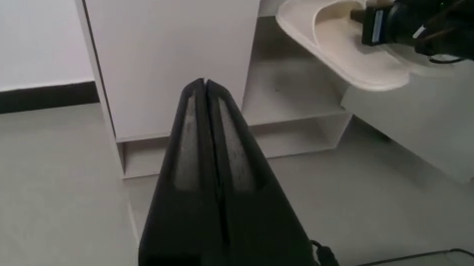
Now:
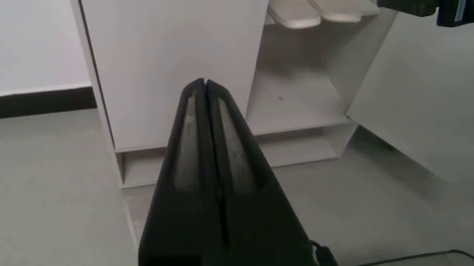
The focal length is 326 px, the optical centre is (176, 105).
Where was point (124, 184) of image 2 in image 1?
[125, 175]
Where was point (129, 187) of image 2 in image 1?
[130, 178]
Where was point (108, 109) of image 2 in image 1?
[110, 102]
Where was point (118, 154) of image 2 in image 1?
[119, 145]
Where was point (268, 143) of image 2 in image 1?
[265, 135]
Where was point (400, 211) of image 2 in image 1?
[393, 198]
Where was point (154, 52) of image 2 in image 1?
[153, 43]
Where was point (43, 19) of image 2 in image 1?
[46, 15]
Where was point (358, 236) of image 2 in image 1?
[353, 222]
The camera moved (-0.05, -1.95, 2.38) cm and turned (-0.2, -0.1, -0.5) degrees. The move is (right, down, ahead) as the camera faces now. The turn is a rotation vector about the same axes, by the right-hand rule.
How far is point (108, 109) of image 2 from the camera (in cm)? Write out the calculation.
Same point in image 1: (110, 102)
Lens distortion: small
Without the rotation = (110, 102) rotated by (0.2, 0.1, 0.5) degrees = (111, 100)
Parallax in y = 100 − 109 = -9 px, too small to triangulate
Depth ≈ 55.7 cm
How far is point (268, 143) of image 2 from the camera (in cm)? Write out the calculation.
Same point in image 1: (265, 135)
Lens distortion: small
Without the rotation = (265, 135) rotated by (0.2, 0.1, 0.5) degrees = (265, 135)
Parallax in y = 135 − 143 = -8 px, too small to triangulate
Depth ≈ 80.4 cm
